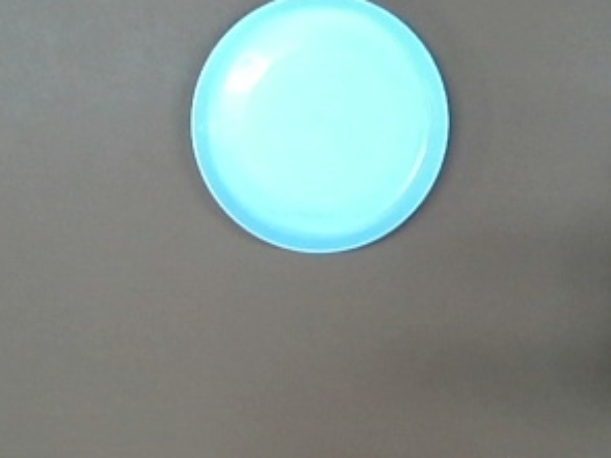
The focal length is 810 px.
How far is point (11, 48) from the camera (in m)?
0.592
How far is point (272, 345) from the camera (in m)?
0.624
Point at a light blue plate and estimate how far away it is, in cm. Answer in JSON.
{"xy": [319, 123], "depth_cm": 58.7}
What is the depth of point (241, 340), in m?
0.624
